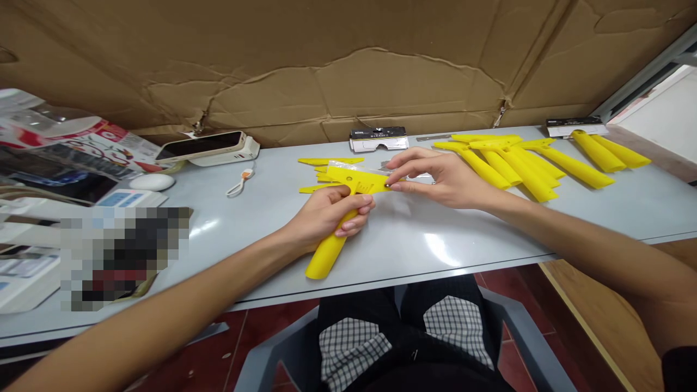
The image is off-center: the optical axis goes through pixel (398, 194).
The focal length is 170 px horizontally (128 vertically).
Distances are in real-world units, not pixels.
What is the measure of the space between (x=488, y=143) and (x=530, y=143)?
0.117 metres

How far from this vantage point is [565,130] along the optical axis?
399mm

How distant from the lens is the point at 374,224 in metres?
0.272

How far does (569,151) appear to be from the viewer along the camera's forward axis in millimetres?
387

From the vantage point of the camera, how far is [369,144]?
0.368 m

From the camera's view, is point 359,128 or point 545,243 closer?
point 545,243

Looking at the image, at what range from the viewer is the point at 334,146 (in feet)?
1.327

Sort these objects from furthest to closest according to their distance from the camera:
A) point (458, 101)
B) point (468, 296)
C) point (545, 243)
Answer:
1. point (468, 296)
2. point (458, 101)
3. point (545, 243)

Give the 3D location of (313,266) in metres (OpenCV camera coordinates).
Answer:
(-0.105, 0.118, 0.215)

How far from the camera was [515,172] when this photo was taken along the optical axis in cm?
31.1

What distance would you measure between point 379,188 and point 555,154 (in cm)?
37.9

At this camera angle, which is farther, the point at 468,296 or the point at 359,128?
the point at 468,296

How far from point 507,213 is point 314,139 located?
0.436 metres

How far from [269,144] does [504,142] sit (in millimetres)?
515

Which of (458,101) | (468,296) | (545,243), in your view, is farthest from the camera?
(468,296)

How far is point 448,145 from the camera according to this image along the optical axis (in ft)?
1.248

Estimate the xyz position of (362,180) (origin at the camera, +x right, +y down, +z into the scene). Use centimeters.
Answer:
(-4.6, -2.3, 21.7)

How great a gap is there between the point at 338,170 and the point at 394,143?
20.4 cm

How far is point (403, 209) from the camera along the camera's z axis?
290mm

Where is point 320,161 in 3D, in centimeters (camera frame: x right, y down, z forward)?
(-16.4, -9.1, 36.6)

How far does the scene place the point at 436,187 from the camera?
19.9 centimetres

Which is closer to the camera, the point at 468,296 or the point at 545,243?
the point at 545,243

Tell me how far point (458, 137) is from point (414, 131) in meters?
0.106
